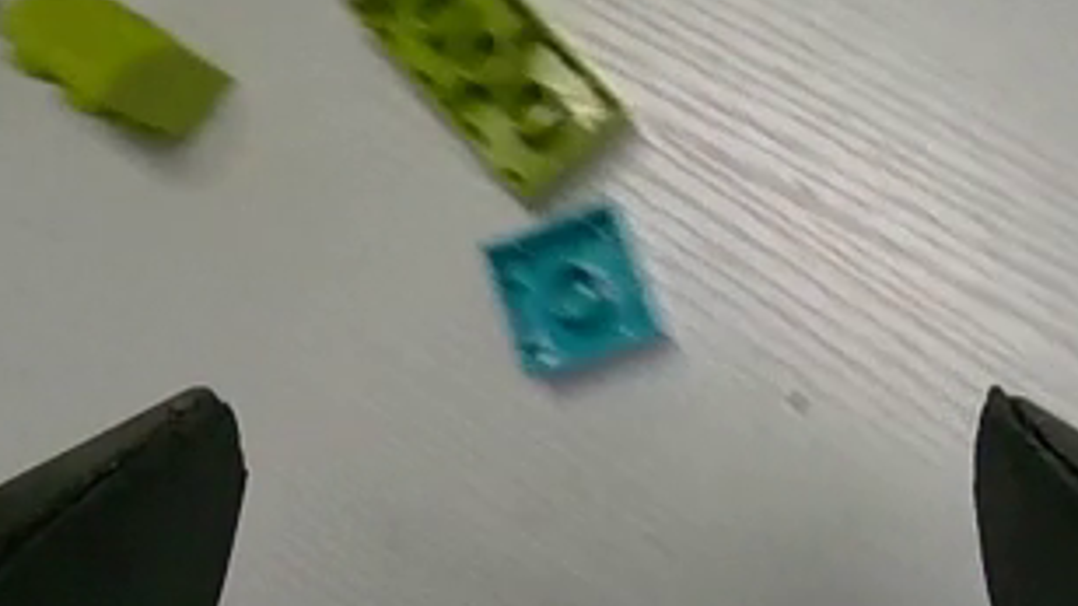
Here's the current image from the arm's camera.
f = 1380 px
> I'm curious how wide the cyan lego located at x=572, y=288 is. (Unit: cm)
3.2
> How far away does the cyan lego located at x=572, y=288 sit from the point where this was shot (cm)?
31.6
